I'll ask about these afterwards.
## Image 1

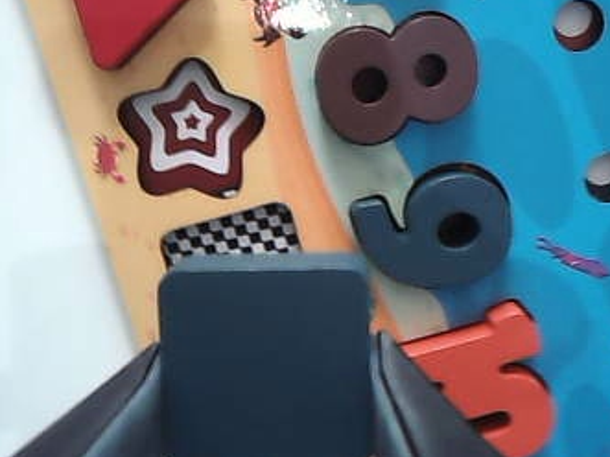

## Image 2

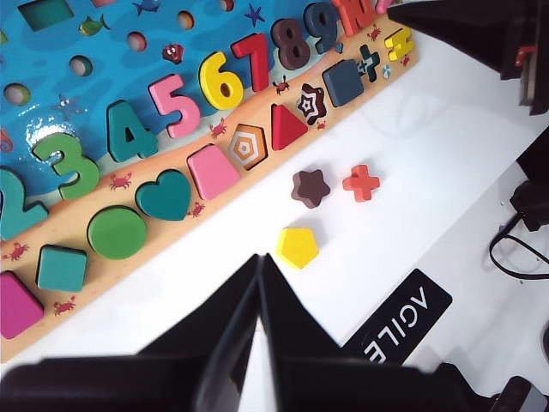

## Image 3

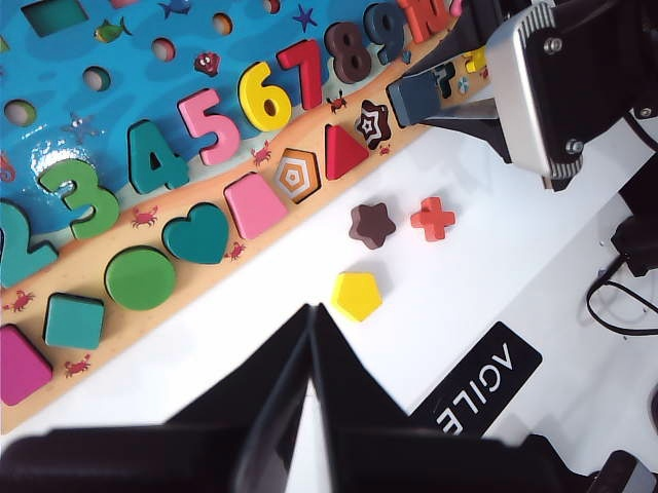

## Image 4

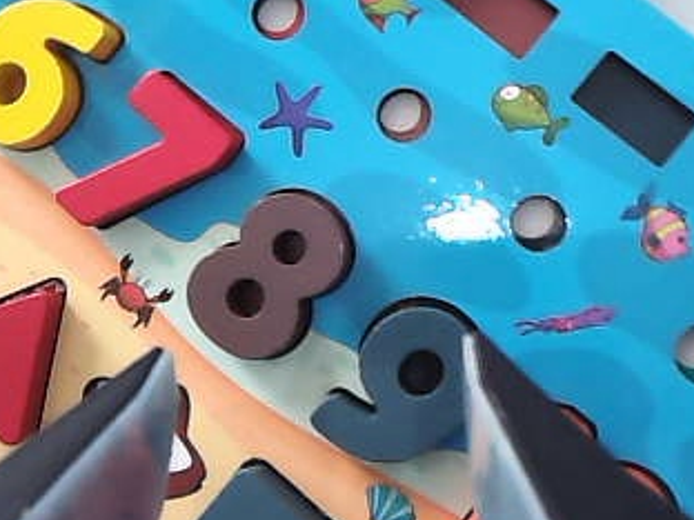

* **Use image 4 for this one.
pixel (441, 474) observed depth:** 8.8 inches.
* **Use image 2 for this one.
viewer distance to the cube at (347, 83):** 13.9 inches.
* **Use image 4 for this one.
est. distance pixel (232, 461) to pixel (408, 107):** 3.5 inches.
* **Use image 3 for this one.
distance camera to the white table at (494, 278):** 15.5 inches.
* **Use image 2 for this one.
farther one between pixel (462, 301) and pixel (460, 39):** Pixel (462, 301).
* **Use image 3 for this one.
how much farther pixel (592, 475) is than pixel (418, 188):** 3.7 inches.
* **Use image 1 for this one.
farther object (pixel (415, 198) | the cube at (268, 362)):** Pixel (415, 198).
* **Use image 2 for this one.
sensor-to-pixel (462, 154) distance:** 17.4 inches.
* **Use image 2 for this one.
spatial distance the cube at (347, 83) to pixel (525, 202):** 13.0 inches.
